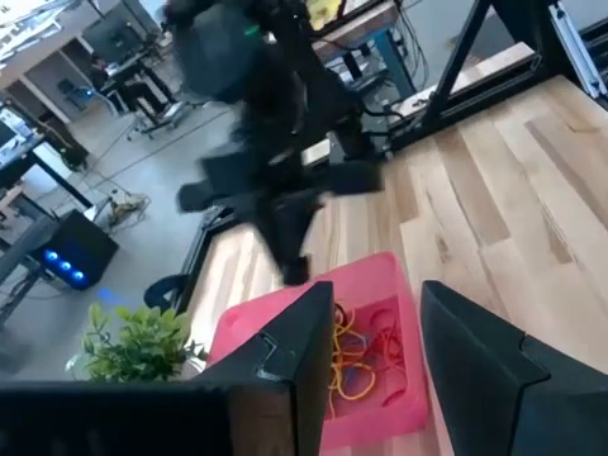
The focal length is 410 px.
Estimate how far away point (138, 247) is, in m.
3.433
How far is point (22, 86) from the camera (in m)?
4.382
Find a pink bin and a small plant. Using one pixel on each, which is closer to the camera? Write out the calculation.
Pink bin: pixel (379, 417), depth ≈ 35.3 cm
Small plant: pixel (146, 356), depth ≈ 46.9 cm
Compare the depths: 35.3 < 46.9
Closer: pink bin
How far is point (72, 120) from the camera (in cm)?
480.0
